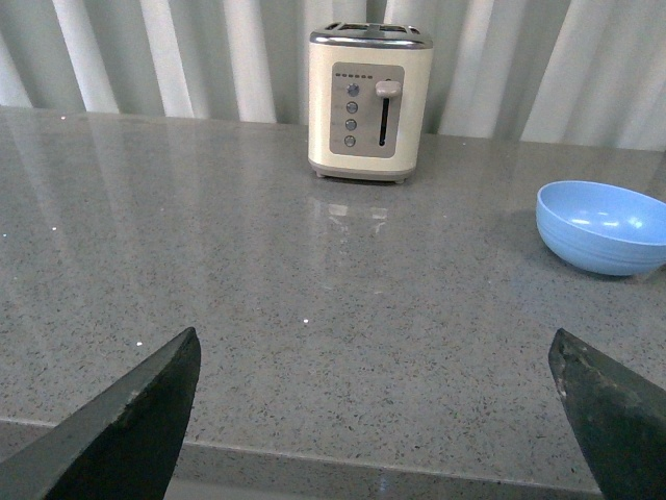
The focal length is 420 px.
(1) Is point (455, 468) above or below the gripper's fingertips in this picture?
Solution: below
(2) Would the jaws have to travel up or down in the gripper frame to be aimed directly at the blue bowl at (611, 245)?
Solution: down
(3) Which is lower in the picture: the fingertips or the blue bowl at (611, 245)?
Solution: the fingertips
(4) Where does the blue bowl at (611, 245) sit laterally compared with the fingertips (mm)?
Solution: 234 millimeters right
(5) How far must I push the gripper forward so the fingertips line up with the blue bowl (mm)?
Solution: 237 millimeters
